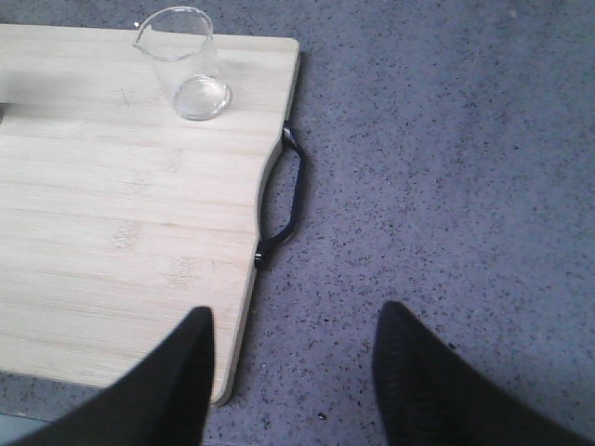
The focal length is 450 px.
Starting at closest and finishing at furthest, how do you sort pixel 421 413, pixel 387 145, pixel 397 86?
pixel 421 413, pixel 387 145, pixel 397 86

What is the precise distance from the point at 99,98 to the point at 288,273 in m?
0.20

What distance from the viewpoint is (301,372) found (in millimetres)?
260

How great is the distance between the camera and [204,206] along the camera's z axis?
298 millimetres

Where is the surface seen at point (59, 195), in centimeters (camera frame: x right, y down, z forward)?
(-16.3, -1.2, 31.1)

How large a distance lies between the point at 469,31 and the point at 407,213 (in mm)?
185

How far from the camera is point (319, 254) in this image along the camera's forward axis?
11.63 inches

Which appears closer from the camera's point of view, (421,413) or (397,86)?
(421,413)

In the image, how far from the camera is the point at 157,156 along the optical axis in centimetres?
32.1

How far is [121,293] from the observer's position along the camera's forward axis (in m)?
0.27

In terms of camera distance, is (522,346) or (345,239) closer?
(522,346)

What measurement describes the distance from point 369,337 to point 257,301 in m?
0.07

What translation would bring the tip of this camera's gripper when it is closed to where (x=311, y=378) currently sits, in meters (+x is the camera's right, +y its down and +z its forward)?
(0.005, 0.062, 0.141)

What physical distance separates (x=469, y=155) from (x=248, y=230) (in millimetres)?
165

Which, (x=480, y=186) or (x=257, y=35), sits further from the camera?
(x=257, y=35)

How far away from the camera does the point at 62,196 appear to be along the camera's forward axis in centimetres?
31.0

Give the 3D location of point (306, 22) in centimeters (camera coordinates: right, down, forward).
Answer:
(0.5, -16.8, 40.3)

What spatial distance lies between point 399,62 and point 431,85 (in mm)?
35

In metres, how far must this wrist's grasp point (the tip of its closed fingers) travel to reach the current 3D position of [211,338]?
0.03

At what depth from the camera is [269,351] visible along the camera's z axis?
0.877ft

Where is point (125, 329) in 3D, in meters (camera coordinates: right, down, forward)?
(-0.100, 0.067, 0.262)

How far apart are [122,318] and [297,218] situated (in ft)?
0.40

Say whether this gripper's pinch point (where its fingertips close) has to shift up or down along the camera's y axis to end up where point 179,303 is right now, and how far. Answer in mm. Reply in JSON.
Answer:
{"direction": "down", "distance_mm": 21}

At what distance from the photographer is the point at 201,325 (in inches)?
4.58

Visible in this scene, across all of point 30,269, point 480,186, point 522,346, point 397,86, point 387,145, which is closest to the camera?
point 522,346

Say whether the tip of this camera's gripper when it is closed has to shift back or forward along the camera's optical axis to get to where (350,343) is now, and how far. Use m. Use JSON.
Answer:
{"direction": "forward", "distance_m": 0.149}

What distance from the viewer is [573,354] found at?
0.839 ft
